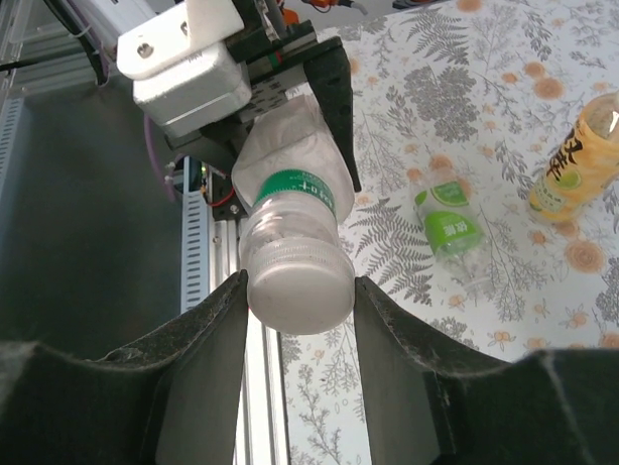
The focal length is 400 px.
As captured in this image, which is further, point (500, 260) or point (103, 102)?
point (103, 102)

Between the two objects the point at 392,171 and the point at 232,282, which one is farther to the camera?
the point at 392,171

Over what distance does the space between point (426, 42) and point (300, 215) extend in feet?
2.026

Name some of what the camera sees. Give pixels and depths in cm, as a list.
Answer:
- whitish bottle cap (295, 295): 13.9 cm
- amber bottle (577, 158): 38.4 cm
- short green-labelled bottle (449, 222): 46.2 cm

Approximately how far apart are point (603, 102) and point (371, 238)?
0.282 metres

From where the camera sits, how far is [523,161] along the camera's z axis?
21.22 inches

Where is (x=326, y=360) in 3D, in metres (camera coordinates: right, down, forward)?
(0.020, 0.154, 0.477)

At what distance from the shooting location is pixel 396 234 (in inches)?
20.75

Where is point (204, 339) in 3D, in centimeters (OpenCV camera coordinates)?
(-2.3, 2.3, 8.5)

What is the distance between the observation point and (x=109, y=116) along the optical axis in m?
0.708

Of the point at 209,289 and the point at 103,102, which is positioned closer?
the point at 209,289

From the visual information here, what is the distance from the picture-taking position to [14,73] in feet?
2.647

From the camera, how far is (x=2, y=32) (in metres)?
0.870

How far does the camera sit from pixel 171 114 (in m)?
0.159

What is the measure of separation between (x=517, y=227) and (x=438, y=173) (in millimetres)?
124

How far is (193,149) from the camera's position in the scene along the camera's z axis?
0.224 m

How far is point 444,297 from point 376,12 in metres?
0.577

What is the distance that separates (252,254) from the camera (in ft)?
0.486
